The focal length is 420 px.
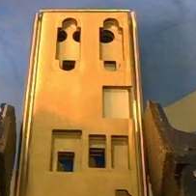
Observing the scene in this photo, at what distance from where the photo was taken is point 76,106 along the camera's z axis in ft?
0.537

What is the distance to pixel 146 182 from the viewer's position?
0.146 m

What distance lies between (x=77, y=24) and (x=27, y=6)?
4.0cm

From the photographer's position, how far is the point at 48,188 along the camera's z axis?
144 mm

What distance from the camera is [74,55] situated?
17.9cm

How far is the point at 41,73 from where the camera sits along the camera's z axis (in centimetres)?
17.2

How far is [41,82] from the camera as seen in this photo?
17.0cm

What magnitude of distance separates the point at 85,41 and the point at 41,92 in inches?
1.22

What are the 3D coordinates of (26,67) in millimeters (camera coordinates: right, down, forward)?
(-33, -14, 192)

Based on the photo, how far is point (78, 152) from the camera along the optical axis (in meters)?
0.153

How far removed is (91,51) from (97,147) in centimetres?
4.5

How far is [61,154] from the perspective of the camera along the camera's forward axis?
15.4 cm

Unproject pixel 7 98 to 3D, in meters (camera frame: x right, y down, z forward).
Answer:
(-0.040, 0.000, 0.182)

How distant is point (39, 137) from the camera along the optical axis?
155 mm

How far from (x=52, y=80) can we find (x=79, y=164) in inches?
1.53

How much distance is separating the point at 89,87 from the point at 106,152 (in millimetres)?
30

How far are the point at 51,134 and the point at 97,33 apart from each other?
53 mm

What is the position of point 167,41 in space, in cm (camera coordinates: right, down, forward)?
(3.2, -2.6, 20.3)
